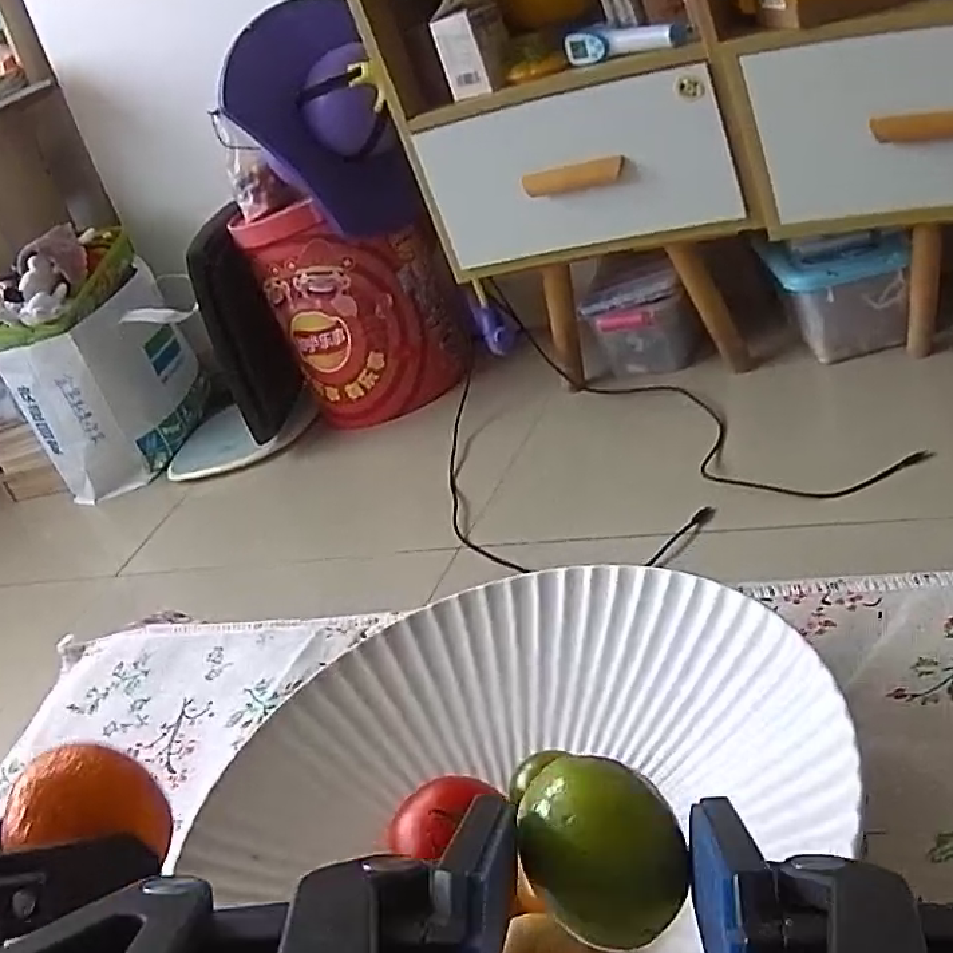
Query: Can you tell whether the green fruit at <605, 854> is broader than 40 millimeters?
[A] No
[B] Yes
Result: [A]
Query: So which is further, the green fruit at <605, 854> or the white ribbed plate at <664, 673>?
[A] the green fruit
[B] the white ribbed plate
Result: [B]
